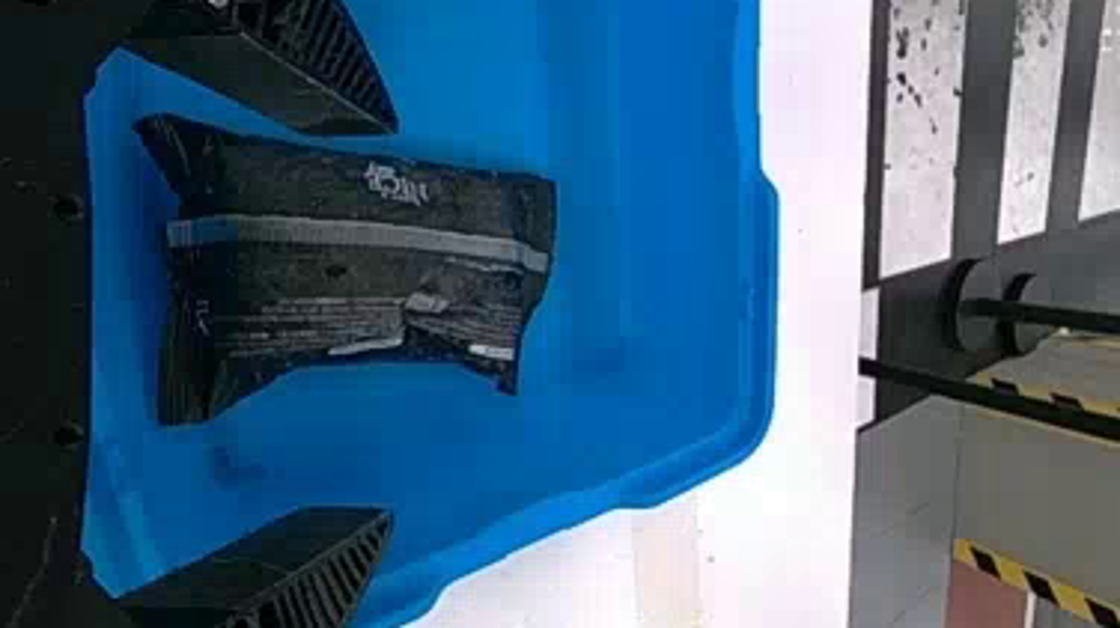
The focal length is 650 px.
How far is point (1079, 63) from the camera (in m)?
2.414
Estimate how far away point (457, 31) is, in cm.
25.4
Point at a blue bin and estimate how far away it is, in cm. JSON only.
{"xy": [573, 72], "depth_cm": 28.1}
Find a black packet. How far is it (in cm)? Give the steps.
Pixel: (352, 257)
Edge pixels: (172, 270), (552, 242)
Span in pixels = √((552 - 172)² + (270 - 242)²) = 381 px
Physical span ≈ 13.1 cm
Distance from the camera = focal length × physical span / span in pixels = 650 × 13.1 / 381 = 22.3 cm
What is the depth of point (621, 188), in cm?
29.4
